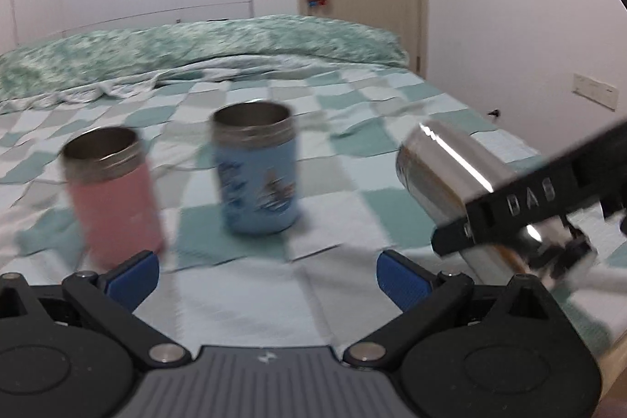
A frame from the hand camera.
Suppose the steel cup located at x=449, y=179 is dragged straight away from the blue cup located at x=254, y=170. Which way does it move in the camera's view, right or left?
Answer: right
Would the steel cup located at x=449, y=179 be cut away before the middle if you cropped the photo bit by bit from its right side?
Answer: yes
Splitting the picture with one vertical line so the pink cup located at x=112, y=193 and the blue cup located at x=254, y=170 land on different sides, which side gets the pink cup located at x=112, y=193: right or left?
Answer: left
Suppose two copies of the pink cup located at x=112, y=193 slid sideways at the same speed in opposite directions. Which way, left or right, is the one that exits the photo last going?
Answer: right
